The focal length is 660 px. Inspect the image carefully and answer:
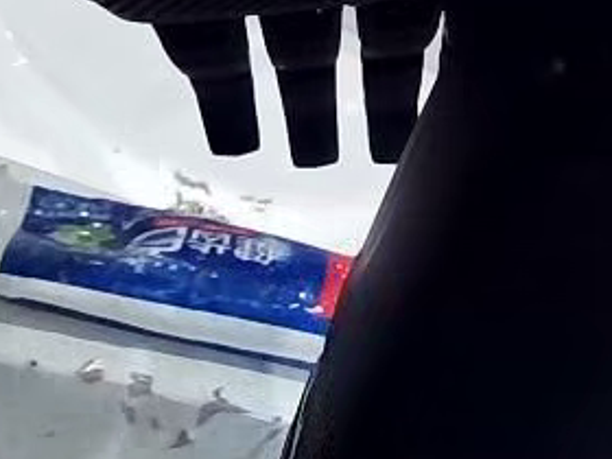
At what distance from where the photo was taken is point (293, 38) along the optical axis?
0.13 metres

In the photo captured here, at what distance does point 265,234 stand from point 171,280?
37mm

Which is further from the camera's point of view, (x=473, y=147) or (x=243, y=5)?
(x=243, y=5)

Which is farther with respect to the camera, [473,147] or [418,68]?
[418,68]

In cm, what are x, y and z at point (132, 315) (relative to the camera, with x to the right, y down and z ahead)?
(-4.1, 2.1, 16.5)

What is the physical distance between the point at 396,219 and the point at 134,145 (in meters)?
0.44

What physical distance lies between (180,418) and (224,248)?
0.150 ft

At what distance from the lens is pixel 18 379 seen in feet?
0.52

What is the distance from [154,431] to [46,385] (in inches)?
1.15

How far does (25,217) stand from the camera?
0.566 feet

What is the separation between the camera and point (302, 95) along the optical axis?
151 mm

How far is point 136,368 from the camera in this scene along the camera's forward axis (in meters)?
0.17

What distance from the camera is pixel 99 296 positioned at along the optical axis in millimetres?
163

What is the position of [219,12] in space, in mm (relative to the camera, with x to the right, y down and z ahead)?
(-10, -26, 78)

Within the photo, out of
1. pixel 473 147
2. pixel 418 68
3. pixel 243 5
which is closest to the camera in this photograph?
pixel 473 147

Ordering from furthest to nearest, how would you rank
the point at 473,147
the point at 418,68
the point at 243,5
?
the point at 418,68 > the point at 243,5 > the point at 473,147

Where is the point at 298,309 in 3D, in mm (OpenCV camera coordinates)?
(-2, 22, 188)

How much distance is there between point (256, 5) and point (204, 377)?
0.372 feet

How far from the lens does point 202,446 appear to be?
17.9 centimetres

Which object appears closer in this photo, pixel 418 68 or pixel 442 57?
pixel 442 57

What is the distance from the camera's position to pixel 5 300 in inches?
6.27

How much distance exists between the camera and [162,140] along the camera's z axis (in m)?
0.50
